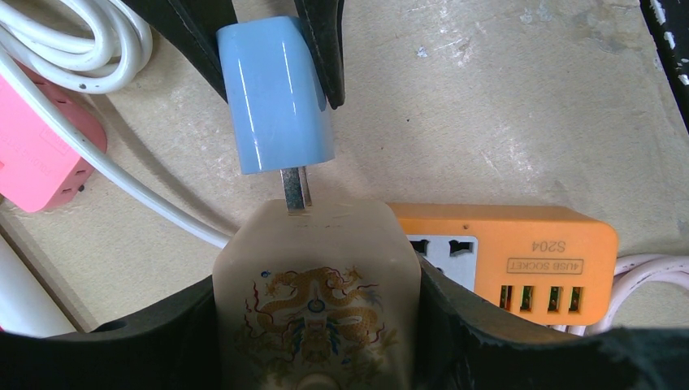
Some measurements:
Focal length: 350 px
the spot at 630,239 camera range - 18.0 cm.
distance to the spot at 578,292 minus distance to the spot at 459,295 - 5.9 cm.
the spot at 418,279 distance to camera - 9.6 cm.
